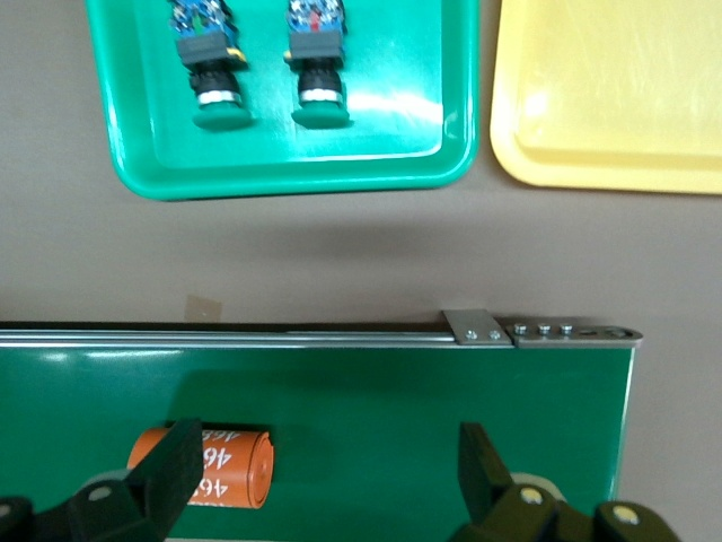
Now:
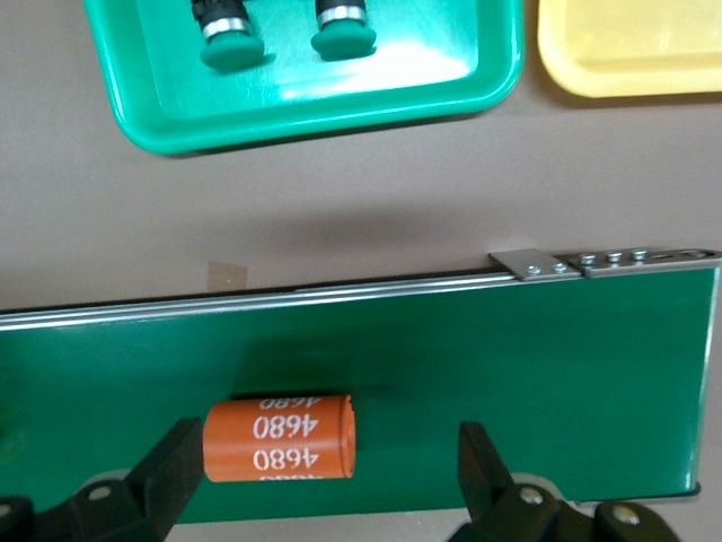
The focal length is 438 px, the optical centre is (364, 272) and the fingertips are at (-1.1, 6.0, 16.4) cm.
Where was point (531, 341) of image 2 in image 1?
[463, 398]
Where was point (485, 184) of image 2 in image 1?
[442, 248]
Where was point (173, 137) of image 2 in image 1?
[165, 185]
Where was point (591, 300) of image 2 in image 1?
[519, 367]
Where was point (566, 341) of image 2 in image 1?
[496, 401]
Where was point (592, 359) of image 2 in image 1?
[519, 419]
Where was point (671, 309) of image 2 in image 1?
[592, 381]
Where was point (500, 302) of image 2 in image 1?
[434, 361]
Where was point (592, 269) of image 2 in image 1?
[522, 340]
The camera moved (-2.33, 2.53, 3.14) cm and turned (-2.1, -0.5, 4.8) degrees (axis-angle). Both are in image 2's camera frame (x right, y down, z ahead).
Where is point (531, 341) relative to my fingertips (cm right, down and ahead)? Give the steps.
Same point in image 1: (463, 398)
Lens distortion: small
With the camera's turn undone = (463, 398) rotated by (2.1, 0.5, -4.8) degrees = (476, 372)
Parallax in x = 476 - 531 = -55 px
Pixels from centre = 476 - 364 = 112 px
Depth = (focal length * move right - pixels from centre * move ahead) / parallax = (438 * (-2.33) - 112 * 3.14) / (-55) = (-1020.54 - 351.68) / (-55) = -1372.22 / (-55) = 24.9 cm
Right of the camera = (x - centre x) * depth / focal length = (531 - 364) * 24.9 / 438 = 9.5 cm
Down from the camera = (y - centre y) * depth / focal length = (341 - 272) * 24.9 / 438 = 3.9 cm
Offset = (right, down, depth) - fingertips = (9.5, 3.9, 24.9) - (-1.1, 6.0, 16.4) = (10.6, -2.1, 8.5) cm
Is that point where the fingertips would close? no
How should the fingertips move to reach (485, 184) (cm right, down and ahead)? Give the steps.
Same point in image 1: (442, 248)
Lens distortion: small
With the camera's turn undone = (442, 248) rotated by (2.1, 0.5, -4.8) degrees = (443, 225)
Parallax in x = 443 - 485 = -42 px
Pixels from centre = 443 - 364 = 79 px
Depth = (focal length * move right - pixels from centre * move ahead) / parallax = (438 * (-2.33) - 79 * 3.14) / (-42) = (-1020.54 - 248.06) / (-42) = -1268.6 / (-42) = 30.2 cm
Right of the camera = (x - centre x) * depth / focal length = (485 - 364) * 30.2 / 438 = 8.3 cm
Down from the camera = (y - centre y) * depth / focal length = (184 - 272) * 30.2 / 438 = -6.1 cm
Offset = (right, down, depth) - fingertips = (8.3, -6.1, 30.2) - (-1.1, 6.0, 16.4) = (9.4, -12.1, 13.8) cm
Is that point where the fingertips would close? no
